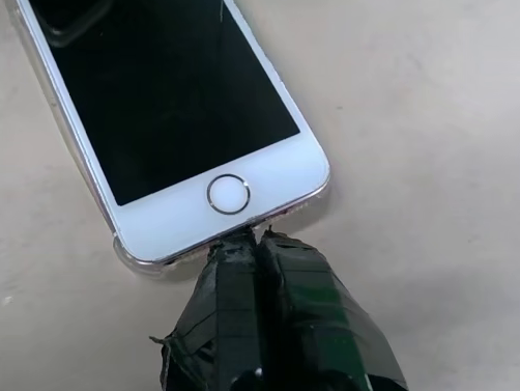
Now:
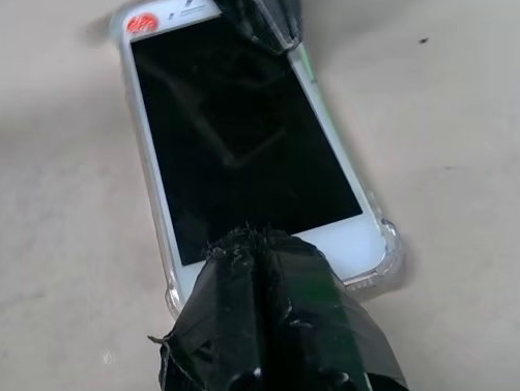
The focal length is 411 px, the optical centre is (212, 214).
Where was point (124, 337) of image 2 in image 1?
[28, 278]
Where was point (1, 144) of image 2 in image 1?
out of view
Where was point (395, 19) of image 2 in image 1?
out of view
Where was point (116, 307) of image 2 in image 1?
[16, 247]
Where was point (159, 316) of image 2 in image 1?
[65, 254]
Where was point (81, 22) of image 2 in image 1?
out of view
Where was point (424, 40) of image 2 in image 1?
out of view
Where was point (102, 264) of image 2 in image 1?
out of view
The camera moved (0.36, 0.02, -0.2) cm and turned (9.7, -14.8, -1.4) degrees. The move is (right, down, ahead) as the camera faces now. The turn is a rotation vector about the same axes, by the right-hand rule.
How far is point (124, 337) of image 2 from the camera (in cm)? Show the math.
Match in image 1: (28, 278)
Lens distortion: small
With the camera's turn undone = (28, 278) rotated by (-9.7, 14.8, 1.4) degrees = (138, 341)
Parallax in x = 138 − 124 = 14 px
Pixels from centre = 138 − 212 = -74 px
Depth = (focal length × move right − pixels from centre × move ahead) / parallax = (411 × 0.36 − (-74) × (-0.2)) / 14 = (147.96 − 14.8) / 14 = 133.16 / 14 = 9.5 cm
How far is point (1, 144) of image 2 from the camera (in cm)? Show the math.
Match in image 1: out of view, so can't triangulate
Estimated depth ≈ 13.5 cm
